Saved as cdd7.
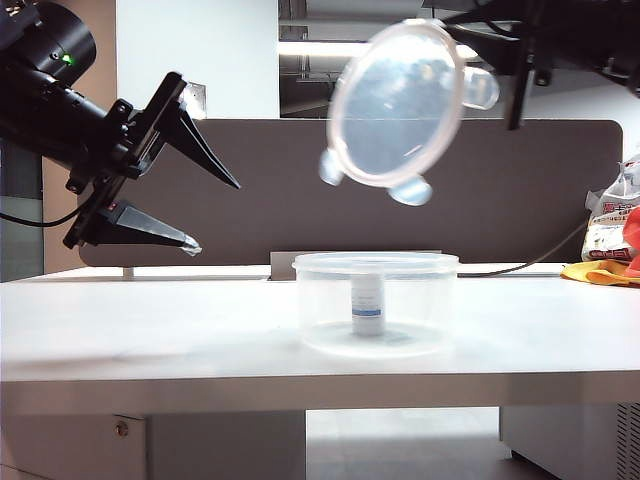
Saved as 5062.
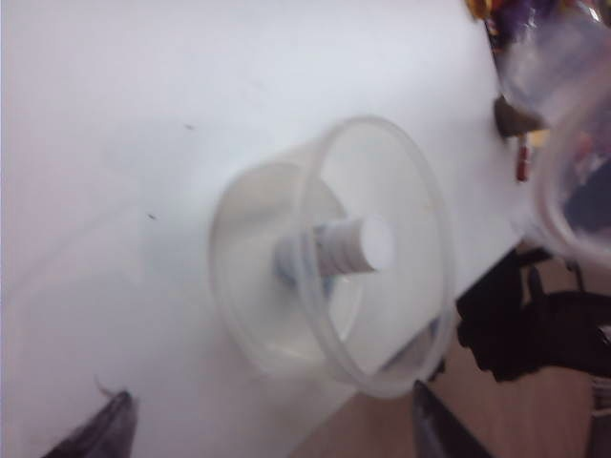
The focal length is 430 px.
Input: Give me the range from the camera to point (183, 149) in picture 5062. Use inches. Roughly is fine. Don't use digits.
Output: nine inches
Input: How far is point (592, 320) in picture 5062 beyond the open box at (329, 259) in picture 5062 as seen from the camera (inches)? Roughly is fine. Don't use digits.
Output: forty-seven inches
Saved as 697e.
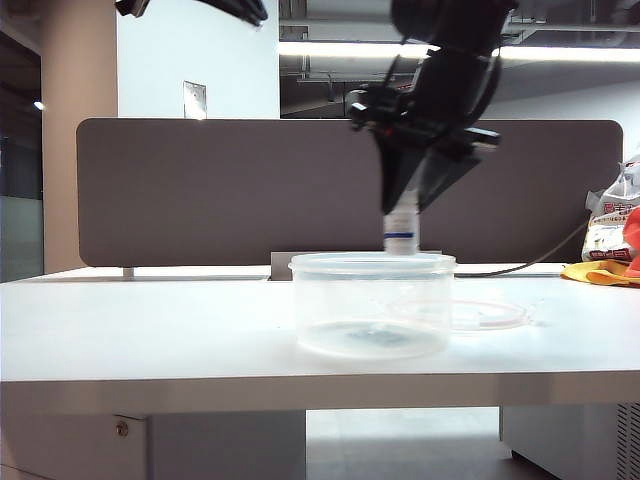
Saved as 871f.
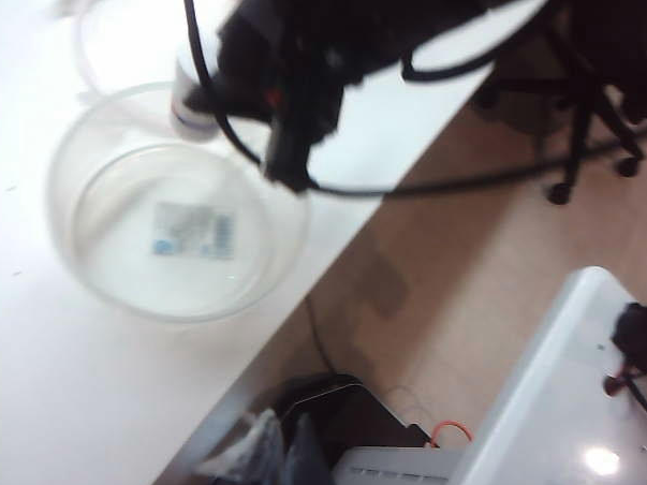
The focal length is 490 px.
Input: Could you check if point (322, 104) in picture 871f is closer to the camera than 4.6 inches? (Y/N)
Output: N
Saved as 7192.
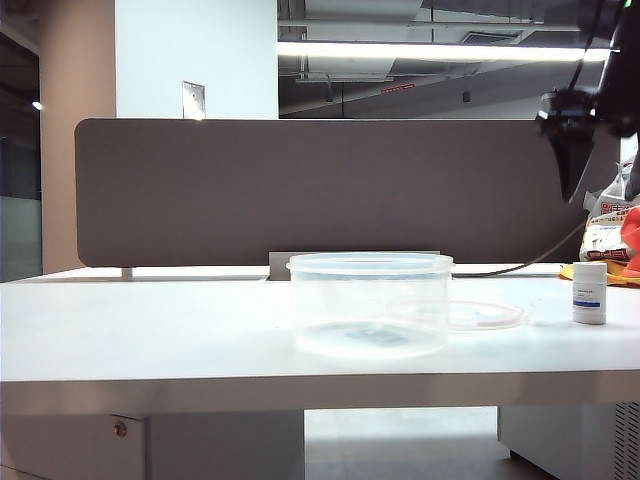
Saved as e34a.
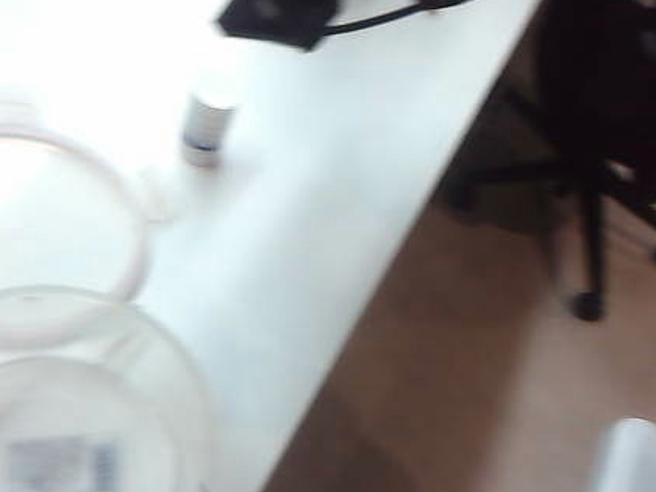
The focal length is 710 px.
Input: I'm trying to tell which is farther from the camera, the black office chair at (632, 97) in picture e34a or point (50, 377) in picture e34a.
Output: the black office chair at (632, 97) in picture e34a
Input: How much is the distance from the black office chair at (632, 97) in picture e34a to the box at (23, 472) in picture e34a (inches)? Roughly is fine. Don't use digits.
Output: fifty-one inches
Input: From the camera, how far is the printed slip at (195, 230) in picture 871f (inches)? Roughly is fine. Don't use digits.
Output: fourteen inches
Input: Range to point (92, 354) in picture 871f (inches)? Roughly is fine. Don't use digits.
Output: thirteen inches
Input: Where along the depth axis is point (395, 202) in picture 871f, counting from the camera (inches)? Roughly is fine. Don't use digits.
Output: fifty-four inches
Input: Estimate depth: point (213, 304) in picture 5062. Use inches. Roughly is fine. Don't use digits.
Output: nine inches
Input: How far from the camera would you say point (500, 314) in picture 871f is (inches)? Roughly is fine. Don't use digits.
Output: fifty-five inches
